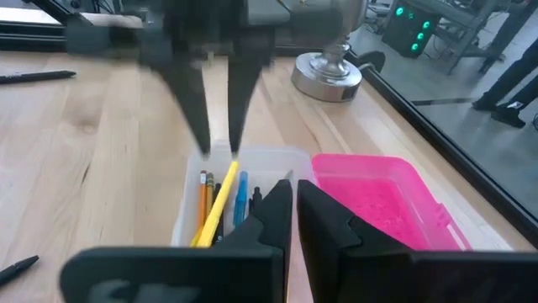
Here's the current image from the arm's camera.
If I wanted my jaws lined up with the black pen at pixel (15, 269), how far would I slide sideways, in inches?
8.3 in left
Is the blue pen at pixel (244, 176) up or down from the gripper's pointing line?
down
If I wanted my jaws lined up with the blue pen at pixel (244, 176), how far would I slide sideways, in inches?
1.6 in left
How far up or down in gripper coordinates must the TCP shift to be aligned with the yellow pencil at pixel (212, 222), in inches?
3.9 in down
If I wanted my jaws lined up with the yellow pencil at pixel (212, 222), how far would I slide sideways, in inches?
2.5 in left
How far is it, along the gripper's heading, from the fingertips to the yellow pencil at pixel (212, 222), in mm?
120 mm
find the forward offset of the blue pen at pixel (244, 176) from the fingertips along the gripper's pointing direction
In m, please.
0.191 m
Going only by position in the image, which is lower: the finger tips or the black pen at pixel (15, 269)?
the black pen at pixel (15, 269)
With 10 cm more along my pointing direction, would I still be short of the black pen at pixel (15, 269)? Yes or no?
no
